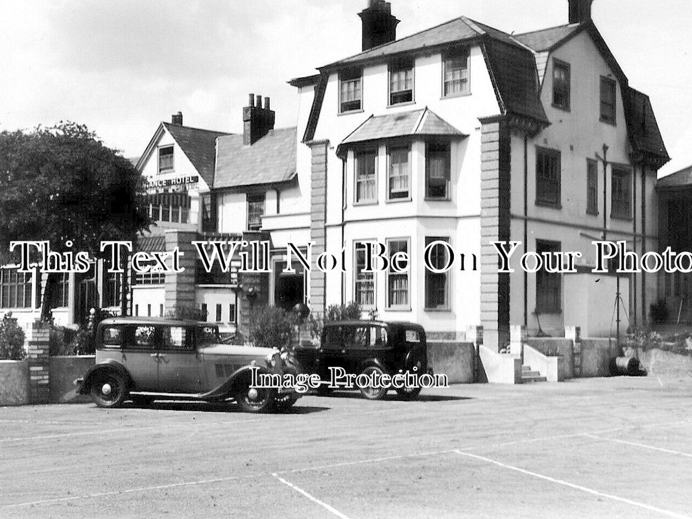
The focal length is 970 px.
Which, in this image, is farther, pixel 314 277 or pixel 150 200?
pixel 150 200

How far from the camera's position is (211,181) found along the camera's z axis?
4461 cm

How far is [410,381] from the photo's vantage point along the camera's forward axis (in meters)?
22.4

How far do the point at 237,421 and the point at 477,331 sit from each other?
43.5 feet

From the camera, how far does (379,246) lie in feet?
109

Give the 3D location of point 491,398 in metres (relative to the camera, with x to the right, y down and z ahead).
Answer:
(3.50, 3.34, 23.13)

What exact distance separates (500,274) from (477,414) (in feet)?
43.4

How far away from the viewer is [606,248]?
36.6 metres

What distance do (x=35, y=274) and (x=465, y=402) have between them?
106ft

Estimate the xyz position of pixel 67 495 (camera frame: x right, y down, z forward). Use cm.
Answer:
(-299, 254, 1039)

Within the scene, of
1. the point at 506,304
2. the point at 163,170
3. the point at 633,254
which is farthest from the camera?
the point at 163,170

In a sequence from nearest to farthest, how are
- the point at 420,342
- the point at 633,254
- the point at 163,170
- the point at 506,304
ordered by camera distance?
the point at 420,342 < the point at 506,304 < the point at 633,254 < the point at 163,170

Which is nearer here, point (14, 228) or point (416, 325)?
point (416, 325)

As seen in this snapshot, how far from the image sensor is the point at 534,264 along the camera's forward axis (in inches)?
1307

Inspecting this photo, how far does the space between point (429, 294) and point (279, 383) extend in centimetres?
1430

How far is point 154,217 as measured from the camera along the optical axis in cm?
4601

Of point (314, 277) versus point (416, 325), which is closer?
point (416, 325)

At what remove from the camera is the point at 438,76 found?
33.3 meters

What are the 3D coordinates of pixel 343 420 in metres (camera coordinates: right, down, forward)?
(-0.05, 2.98, 17.91)

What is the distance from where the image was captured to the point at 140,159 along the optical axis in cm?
4817

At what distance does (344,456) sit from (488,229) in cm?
1971

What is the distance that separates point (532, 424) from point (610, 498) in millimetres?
7136

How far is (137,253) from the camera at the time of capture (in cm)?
4013
